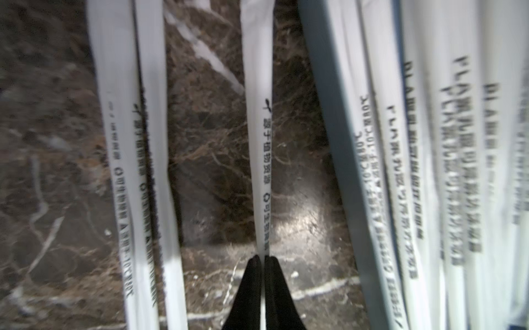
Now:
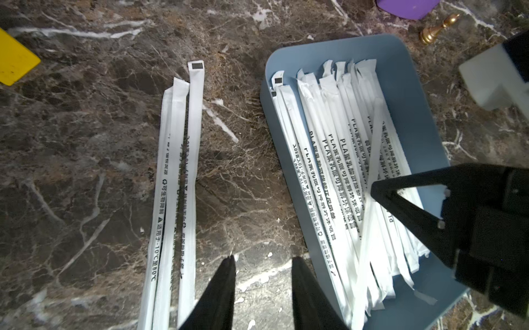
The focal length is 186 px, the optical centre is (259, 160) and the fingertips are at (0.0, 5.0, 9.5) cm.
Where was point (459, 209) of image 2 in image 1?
out of view
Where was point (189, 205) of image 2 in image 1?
[162, 207]
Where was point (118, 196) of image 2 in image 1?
[65, 188]
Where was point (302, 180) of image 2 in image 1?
[369, 174]
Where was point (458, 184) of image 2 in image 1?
out of view
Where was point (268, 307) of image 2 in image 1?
out of view
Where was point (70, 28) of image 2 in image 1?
out of view
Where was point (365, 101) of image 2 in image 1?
out of view
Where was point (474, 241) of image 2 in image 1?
out of view
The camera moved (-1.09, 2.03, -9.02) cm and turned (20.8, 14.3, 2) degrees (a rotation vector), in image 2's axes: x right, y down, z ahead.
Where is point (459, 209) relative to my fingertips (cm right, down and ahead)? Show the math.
Match in image 1: out of view, so can't triangulate
Depth by eye ≈ 10.7 cm
Right of the camera ≈ 11.6 cm
Down from the camera ≈ 2.7 cm
From the fingertips = (right, down, depth) - fingertips = (11.6, 2.7, 10.7) - (0.0, 5.0, 9.5) = (11.6, -2.3, 1.2) cm
Between the fingers? no
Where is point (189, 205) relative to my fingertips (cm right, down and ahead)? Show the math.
Match in image 1: (162, 207)
Lens distortion: small
Corrected for the turn = (162, 207) rotated by (-20.8, -14.3, -2) degrees = (64, 319)
Parallax in x = 64 - 189 = -125 px
Pixels from centre = 64 - 259 = -195 px
Depth = (focal length × move right - pixels from centre × move ahead) / parallax = (186 × (-1.09) - (-195) × (-9.02)) / (-125) = (-202.74 - 1758.9) / (-125) = -1961.64 / (-125) = 15.7 cm
Right of the camera ≈ -5.9 cm
Down from the camera ≈ 3.6 cm
From the fingertips = (right, down, depth) - fingertips = (-5.9, 3.6, 15.7) - (0.0, 5.0, 9.5) = (-5.9, -1.4, 6.2) cm
Between the fingers? no
